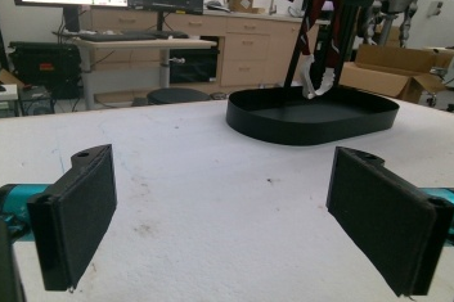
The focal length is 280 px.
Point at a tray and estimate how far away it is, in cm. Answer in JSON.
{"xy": [306, 125], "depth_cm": 33.2}
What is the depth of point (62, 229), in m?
0.063
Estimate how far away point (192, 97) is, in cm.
136.8
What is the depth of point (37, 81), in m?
2.476
